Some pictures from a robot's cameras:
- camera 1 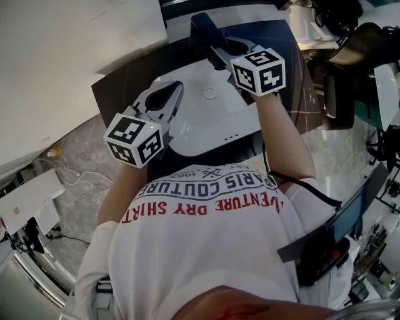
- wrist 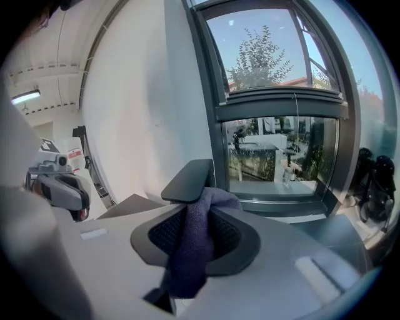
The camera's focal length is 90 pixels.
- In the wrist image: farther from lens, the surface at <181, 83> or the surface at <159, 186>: the surface at <159, 186>
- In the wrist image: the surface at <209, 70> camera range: 365 millimetres
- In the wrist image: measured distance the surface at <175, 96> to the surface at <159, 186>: 312 millimetres
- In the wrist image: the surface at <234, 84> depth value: 379 millimetres
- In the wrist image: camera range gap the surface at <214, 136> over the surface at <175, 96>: 211 millimetres
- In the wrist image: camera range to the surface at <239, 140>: 637 millimetres
